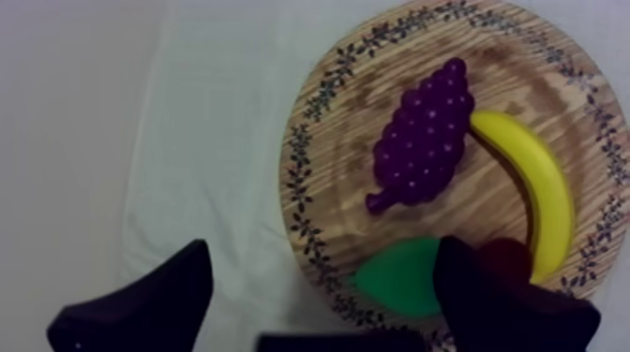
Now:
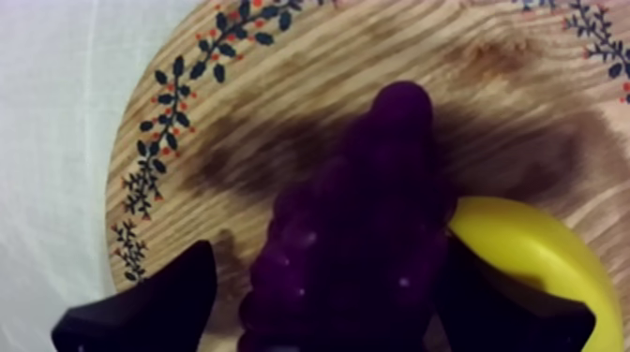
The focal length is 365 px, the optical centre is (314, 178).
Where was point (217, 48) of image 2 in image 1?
[371, 42]
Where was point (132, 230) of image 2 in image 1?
[305, 128]
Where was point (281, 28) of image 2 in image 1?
[401, 37]
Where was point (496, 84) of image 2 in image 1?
[493, 66]
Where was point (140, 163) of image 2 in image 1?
[320, 91]
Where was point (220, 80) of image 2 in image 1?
[371, 56]
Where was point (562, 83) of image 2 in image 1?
[524, 65]
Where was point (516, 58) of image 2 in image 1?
[501, 54]
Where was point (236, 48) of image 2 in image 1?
[380, 43]
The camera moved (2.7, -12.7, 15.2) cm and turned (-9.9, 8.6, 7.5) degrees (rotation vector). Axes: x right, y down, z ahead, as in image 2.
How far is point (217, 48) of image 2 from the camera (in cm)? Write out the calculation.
In image 1: (371, 42)
Lens distortion: too large to triangulate
Depth ≈ 14.2 cm
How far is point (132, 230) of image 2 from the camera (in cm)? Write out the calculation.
In image 1: (305, 128)
Lens distortion: too large to triangulate
Depth ≈ 17.1 cm
